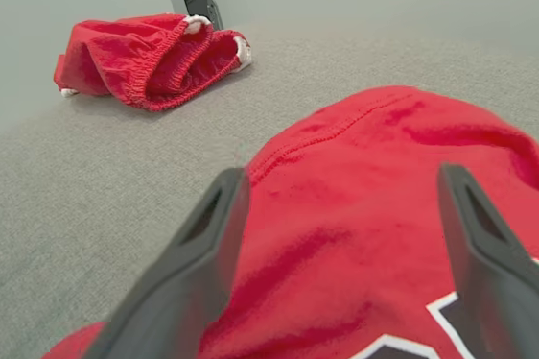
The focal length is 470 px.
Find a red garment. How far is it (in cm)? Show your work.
Location: (149, 59)
Opposite edges: (56, 71), (249, 55)
Apparent size = sqrt((249 - 56)^2 + (71 - 55)^2) = 194 px
Physical size ≈ 17.3 cm
Depth = focal length * physical size / apparent size = 470 * 17.3 / 194 = 41.9 cm
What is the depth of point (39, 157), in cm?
38.8
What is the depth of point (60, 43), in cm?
81.9
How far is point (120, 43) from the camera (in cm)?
39.9
